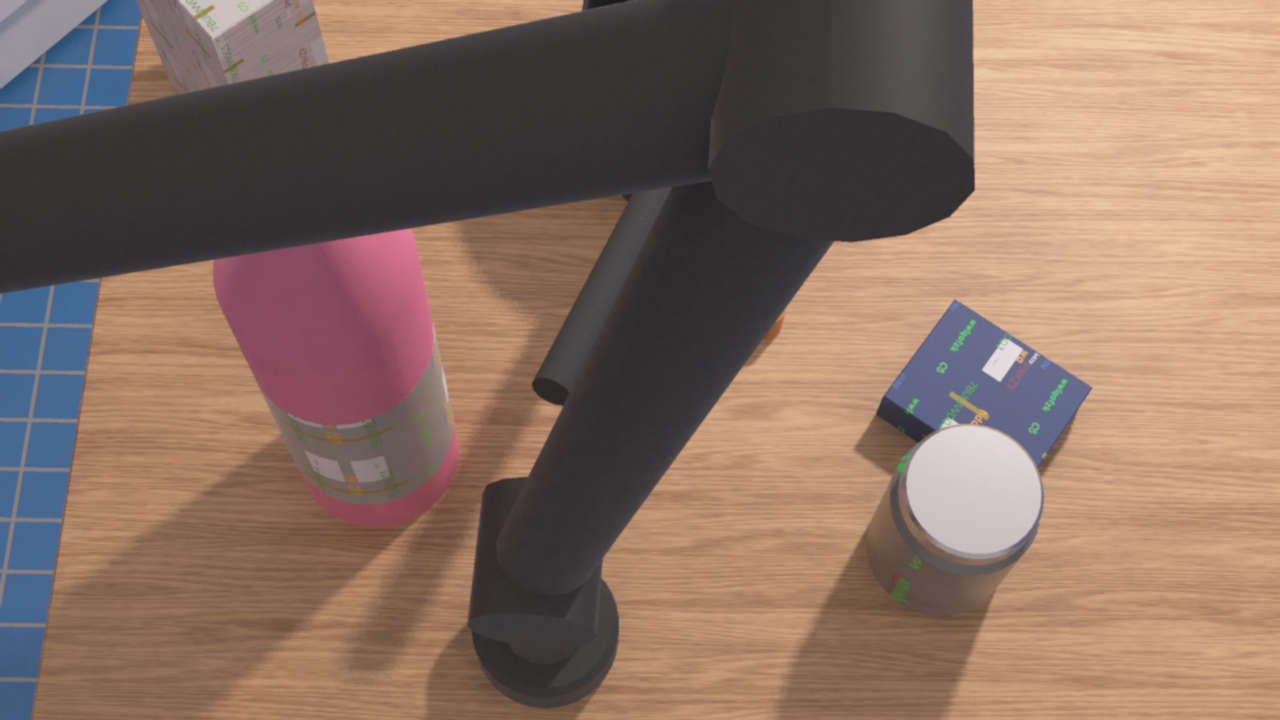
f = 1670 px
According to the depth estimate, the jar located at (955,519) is 0.82 m from the camera.
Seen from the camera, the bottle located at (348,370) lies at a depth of 0.72 m.
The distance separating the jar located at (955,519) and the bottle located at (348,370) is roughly 0.30 m.
